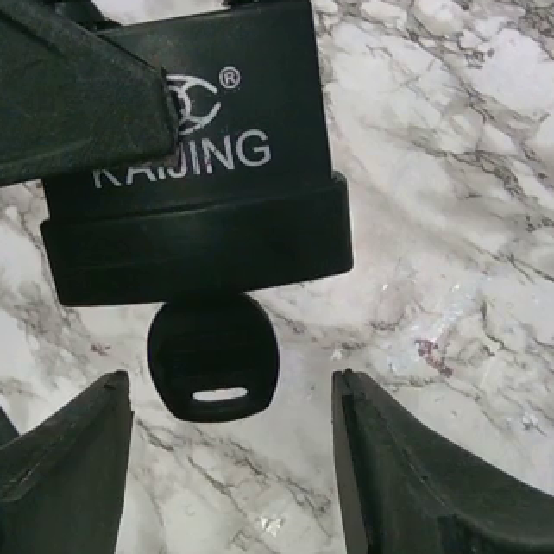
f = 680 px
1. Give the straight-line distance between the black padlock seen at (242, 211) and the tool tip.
It measures 4.9 centimetres.
